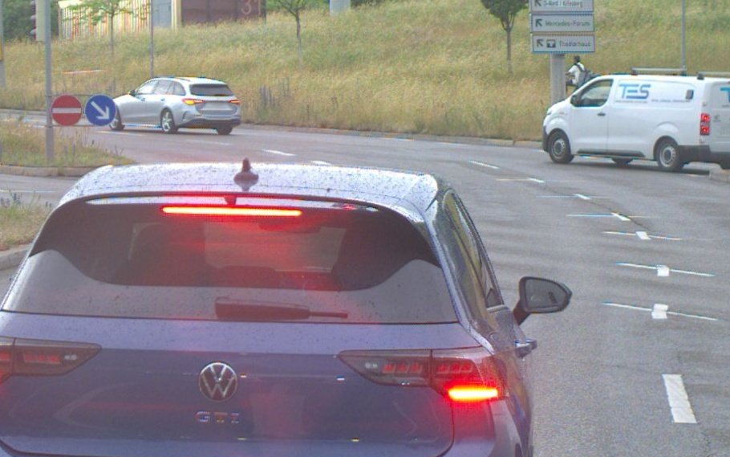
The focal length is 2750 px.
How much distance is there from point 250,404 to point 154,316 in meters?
0.36

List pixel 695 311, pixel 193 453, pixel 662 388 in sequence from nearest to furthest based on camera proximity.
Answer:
pixel 193 453 < pixel 662 388 < pixel 695 311

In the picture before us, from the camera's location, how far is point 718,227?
35299 millimetres

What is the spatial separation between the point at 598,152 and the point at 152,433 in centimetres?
4836

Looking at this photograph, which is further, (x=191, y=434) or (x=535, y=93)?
(x=535, y=93)

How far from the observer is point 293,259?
7577mm

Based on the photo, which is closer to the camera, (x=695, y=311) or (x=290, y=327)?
(x=290, y=327)

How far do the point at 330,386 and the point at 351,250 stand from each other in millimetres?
392

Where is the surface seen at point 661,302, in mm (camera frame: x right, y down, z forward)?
(2628, 651, 24497)

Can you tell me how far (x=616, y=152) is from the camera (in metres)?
55.3

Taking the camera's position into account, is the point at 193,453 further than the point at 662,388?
No

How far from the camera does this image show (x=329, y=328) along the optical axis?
7.53m

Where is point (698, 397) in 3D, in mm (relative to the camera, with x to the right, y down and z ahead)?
(2053, 1036, 17026)

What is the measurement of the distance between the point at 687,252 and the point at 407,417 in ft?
77.0

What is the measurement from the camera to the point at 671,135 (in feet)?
177

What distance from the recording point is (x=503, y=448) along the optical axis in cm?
761

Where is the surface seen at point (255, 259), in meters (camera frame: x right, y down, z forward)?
(-0.30, 0.09, 7.61)

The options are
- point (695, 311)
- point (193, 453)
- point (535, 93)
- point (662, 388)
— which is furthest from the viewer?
point (535, 93)

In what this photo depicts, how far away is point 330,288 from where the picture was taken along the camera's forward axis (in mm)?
7539

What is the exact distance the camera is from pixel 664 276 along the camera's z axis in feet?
90.9

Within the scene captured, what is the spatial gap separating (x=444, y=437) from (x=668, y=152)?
46.8m

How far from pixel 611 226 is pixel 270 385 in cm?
2804

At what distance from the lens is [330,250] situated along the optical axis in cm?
756
